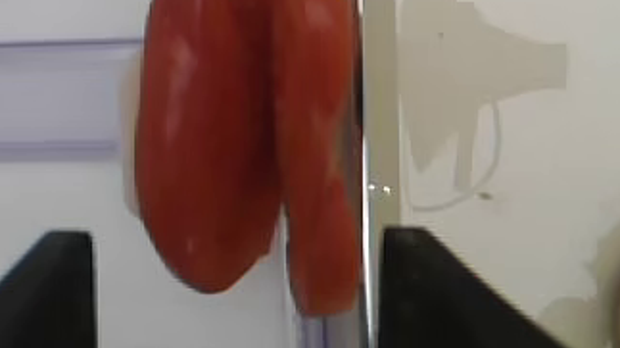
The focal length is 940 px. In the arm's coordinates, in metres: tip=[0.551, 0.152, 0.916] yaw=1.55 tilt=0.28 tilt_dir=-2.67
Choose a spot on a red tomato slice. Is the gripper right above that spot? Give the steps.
Red tomato slice: at (204, 129)
Where the gripper would land: (281, 168)
Error right in the picture ≈ -0.016 m
Error up in the picture ≈ 0.008 m
Picture right, in the arm's axes = (cos(yaw), sin(yaw)) = (cos(1.55), sin(1.55)) = (0.021, 1.000)
Picture up, in the arm's axes = (-sin(yaw), cos(yaw)) = (-1.000, 0.021)
Move = error right × picture right + error up × picture up = -0.016 × (0.021, 1.000) + 0.008 × (-1.000, 0.021) = (-0.008, -0.016) m
New position = tip + move = (0.551, 0.152) + (-0.008, -0.016) = (0.543, 0.136) m
Distance to move = √((-0.008)² + (-0.016)²) = 0.018 m
Lined up (within 0.02 m)? 0.018 < 0.02, so yes
